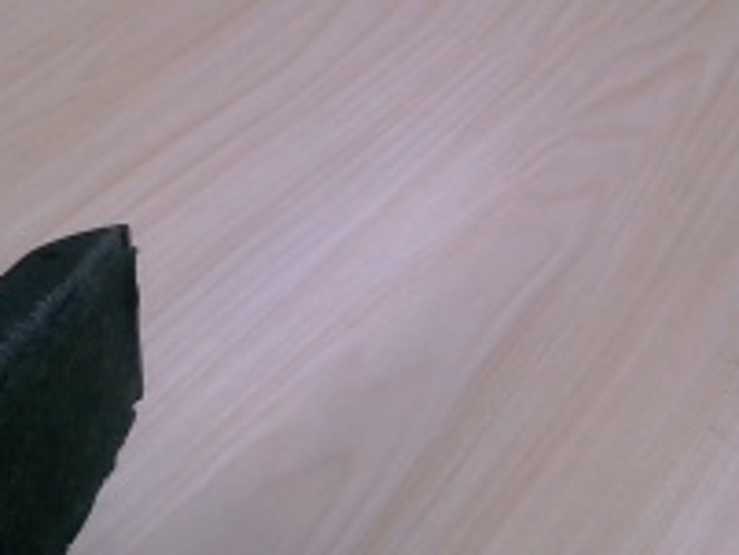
Which one is closer to the lens, the point at [321, 520] or the point at [148, 23], in this image?
Answer: The point at [321, 520]
Which one is closer to the lens, the point at [115, 420] or the point at [402, 67], in this image?
Answer: The point at [115, 420]
Which one is closer to the lens, the point at [196, 325] or the point at [689, 178], in this image?
Answer: The point at [196, 325]
